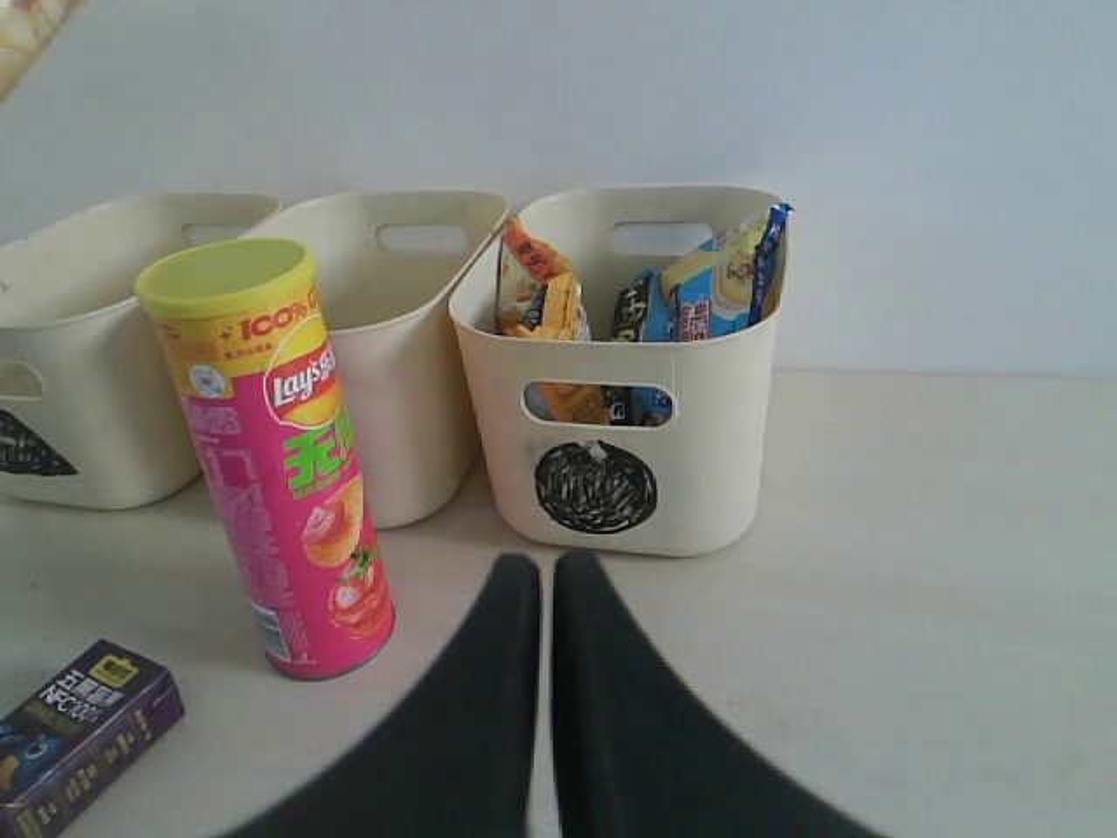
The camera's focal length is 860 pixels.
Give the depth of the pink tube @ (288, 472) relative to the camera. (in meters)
0.375 m

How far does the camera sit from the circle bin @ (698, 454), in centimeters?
44.0 cm

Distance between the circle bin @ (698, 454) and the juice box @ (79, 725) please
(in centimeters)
31.2 cm

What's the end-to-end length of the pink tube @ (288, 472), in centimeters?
21.8 cm

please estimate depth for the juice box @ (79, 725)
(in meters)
0.385 m

